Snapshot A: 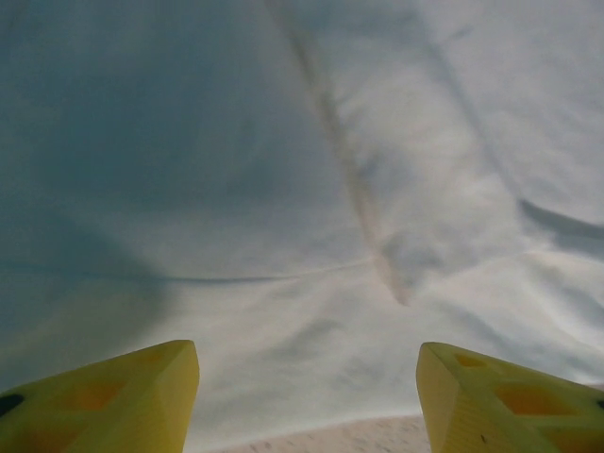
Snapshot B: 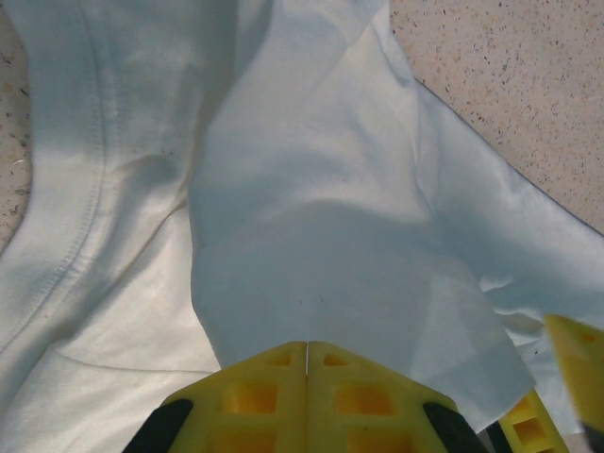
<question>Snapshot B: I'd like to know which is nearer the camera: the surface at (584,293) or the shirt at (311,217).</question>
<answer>The shirt at (311,217).</answer>
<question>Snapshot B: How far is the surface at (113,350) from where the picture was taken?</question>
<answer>16.2cm.</answer>
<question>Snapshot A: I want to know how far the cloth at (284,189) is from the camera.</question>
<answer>12.9cm.</answer>
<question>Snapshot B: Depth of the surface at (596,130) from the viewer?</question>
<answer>33.0cm.</answer>
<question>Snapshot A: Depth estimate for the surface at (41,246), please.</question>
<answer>9.8cm.</answer>
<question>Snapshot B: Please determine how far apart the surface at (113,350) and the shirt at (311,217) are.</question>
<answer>10.7cm.</answer>
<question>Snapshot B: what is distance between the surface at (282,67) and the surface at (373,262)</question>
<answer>10.4cm.</answer>
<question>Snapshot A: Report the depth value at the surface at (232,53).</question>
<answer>11.2cm.</answer>
